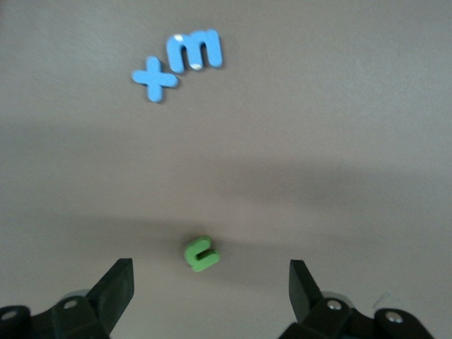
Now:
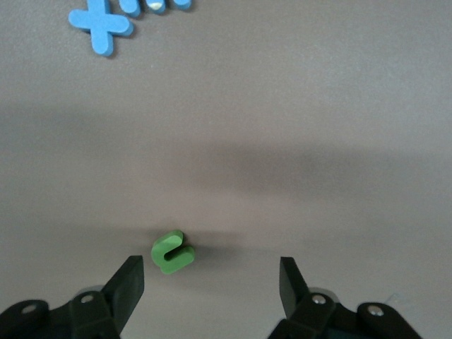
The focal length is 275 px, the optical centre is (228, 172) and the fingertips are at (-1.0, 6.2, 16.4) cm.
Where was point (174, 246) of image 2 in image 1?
[203, 248]
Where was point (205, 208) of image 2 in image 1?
[229, 217]
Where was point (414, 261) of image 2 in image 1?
[404, 265]
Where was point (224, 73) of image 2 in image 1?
[245, 113]
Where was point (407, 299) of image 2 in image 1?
[397, 298]
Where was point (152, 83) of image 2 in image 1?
[190, 121]
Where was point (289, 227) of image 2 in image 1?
[298, 233]
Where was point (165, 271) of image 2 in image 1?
[196, 269]
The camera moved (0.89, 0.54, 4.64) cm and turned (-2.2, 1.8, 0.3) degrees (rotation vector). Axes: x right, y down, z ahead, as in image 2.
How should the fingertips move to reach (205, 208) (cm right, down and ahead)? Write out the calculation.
Match in image 1: (229, 217)
Lens distortion: small
Without the rotation = (229, 217) rotated by (2.2, -1.8, -0.3) degrees = (221, 206)
Disparity in x = 221 - 205 = 16 px
Pixels from centre = 221 - 228 = -7 px
Depth = (focal length * move right - pixels from centre * move ahead) / disparity = (275 * 0.89 - (-7) * 4.64) / 16 = (244.75 - (-32.48)) / 16 = 277.23 / 16 = 17.3 cm
Right of the camera = (x - centre x) * depth / focal length = (205 - 228) * 17.3 / 275 = -1.4 cm
Down from the camera = (y - centre y) * depth / focal length = (208 - 172) * 17.3 / 275 = 2.3 cm
Offset = (right, down, depth) - fingertips = (-1.4, 2.3, 17.3) - (-1.0, 6.2, 16.4) = (-0.4, -3.9, 0.9) cm
Between the fingers? no
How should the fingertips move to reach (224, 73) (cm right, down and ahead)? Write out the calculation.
Match in image 1: (245, 113)
Lens distortion: small
Without the rotation = (245, 113) rotated by (2.2, -1.8, -0.3) degrees = (236, 102)
Disparity in y = 102 - 73 = 29 px
Pixels from centre = 102 - 172 = -70 px
Depth = (focal length * move down - pixels from centre * move ahead) / disparity = (275 * 0.54 - (-70) * 4.64) / 29 = (148.5 - (-324.8)) / 29 = 473.3 / 29 = 16.3 cm
Right of the camera = (x - centre x) * depth / focal length = (224 - 228) * 16.3 / 275 = -0.2 cm
Down from the camera = (y - centre y) * depth / focal length = (73 - 172) * 16.3 / 275 = -5.9 cm
Offset = (right, down, depth) - fingertips = (-0.2, -5.9, 16.3) - (-1.0, 6.2, 16.4) = (0.8, -12.1, -0.1) cm
Between the fingers? no
